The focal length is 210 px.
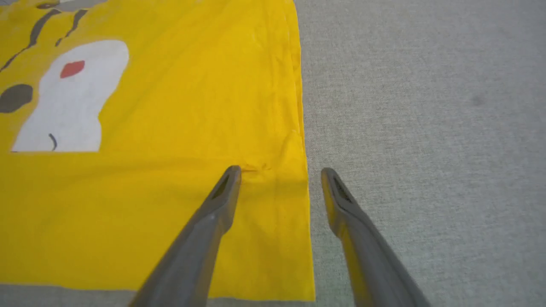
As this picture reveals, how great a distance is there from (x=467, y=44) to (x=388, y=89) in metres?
0.092

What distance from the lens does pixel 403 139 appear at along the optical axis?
0.458 feet

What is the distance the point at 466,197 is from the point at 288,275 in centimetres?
11.9

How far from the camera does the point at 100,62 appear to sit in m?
0.173

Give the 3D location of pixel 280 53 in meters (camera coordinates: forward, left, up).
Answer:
(0.164, -0.005, 0.078)

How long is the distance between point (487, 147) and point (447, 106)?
1.49 inches

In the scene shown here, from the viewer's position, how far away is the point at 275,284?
11.0 cm

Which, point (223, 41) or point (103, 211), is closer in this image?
point (103, 211)

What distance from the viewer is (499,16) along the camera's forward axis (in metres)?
0.185

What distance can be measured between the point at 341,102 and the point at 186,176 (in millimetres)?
115

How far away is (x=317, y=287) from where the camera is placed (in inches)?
4.44

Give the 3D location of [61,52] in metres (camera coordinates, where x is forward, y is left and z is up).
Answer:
(0.182, 0.193, 0.092)

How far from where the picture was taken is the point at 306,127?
0.143m

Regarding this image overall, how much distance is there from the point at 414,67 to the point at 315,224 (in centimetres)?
14.3

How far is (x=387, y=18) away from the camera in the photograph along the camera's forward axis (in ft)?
0.595

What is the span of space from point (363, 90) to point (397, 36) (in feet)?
0.221

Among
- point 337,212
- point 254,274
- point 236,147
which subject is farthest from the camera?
point 236,147

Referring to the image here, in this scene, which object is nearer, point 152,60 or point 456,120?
point 456,120

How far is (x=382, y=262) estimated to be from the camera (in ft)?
0.202

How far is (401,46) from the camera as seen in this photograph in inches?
6.62

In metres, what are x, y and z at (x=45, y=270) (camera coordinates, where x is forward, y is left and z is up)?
(0.117, 0.135, -0.070)

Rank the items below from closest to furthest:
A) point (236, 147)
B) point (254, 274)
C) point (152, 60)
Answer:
point (254, 274), point (236, 147), point (152, 60)
